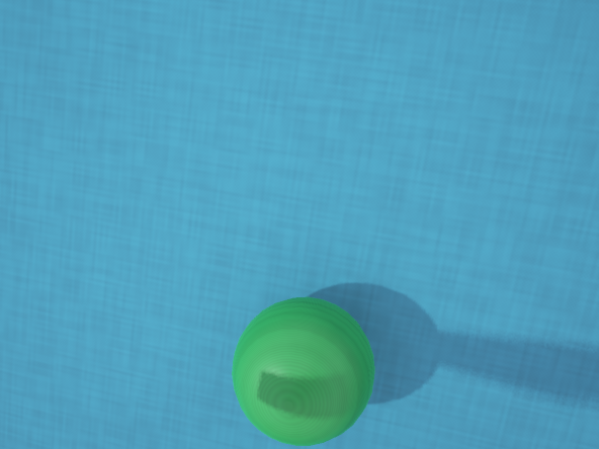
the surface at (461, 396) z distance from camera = 16.0 cm.
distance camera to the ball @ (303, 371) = 12.5 cm.
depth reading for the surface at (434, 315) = 15.7 cm.
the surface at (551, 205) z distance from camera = 14.5 cm.
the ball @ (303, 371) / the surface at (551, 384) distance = 8.7 cm.
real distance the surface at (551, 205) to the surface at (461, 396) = 6.9 cm.
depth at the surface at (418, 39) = 14.5 cm.
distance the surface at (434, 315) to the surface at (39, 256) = 14.4 cm.
